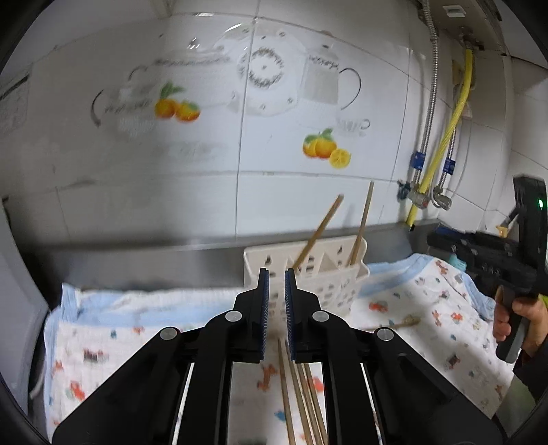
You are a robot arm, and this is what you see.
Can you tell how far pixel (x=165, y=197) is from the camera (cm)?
28.7 cm, roughly.
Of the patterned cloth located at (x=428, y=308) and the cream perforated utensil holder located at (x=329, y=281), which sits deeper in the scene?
The farther one is the patterned cloth.
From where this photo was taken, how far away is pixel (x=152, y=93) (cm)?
Estimated at 20.9 cm.
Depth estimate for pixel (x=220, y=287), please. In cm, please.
Its depth is about 35.9 cm.
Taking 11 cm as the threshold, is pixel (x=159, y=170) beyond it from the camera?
Yes
